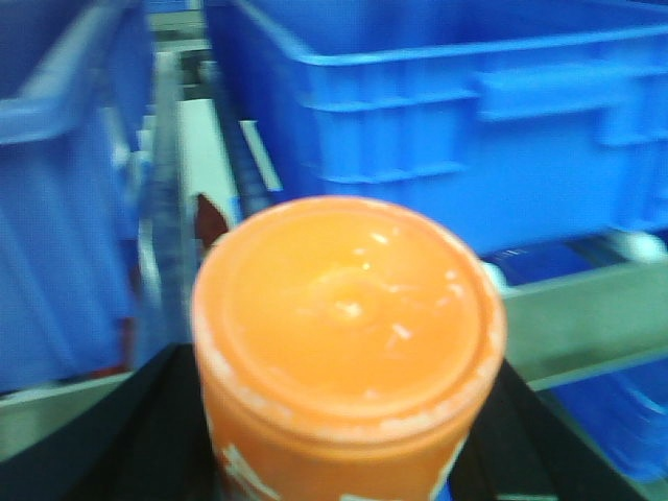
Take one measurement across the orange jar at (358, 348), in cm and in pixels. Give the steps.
True size ≈ 4.9 cm
Edge pixels: (195, 348), (504, 348)
Apparent size = 504 − 195 = 309 px
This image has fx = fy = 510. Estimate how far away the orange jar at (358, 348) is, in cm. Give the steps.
Distance from the camera = focal length × true size / apparent size = 510 × 4.9 / 309 = 8.1 cm
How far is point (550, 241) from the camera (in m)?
0.422
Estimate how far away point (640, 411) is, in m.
0.748
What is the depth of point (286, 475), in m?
0.074
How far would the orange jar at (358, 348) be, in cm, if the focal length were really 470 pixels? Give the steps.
Distance from the camera = focal length × true size / apparent size = 470 × 4.9 / 309 = 7.5 cm
